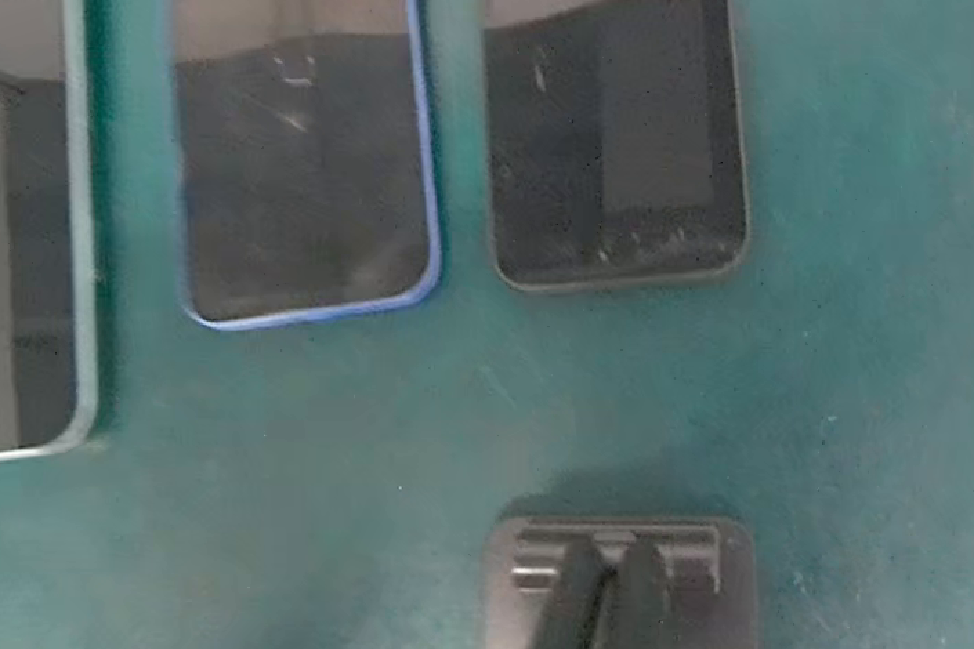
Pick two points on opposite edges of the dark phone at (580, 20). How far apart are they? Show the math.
True size ≈ 7.0 cm
Endpoints: (485, 27), (731, 9)
Apparent size = √((731 - 485)² + (27 - 9)²) = 247 px
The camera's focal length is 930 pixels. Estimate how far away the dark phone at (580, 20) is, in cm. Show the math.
Distance = focal length × true size / apparent size = 930 × 7.0 / 247 = 26.4 cm
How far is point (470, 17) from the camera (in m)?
0.271
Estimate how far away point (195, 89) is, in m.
0.267
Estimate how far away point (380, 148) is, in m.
0.263
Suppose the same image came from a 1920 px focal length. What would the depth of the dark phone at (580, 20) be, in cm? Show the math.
Distance = focal length × true size / apparent size = 1920 × 7.0 / 247 = 54.4 cm
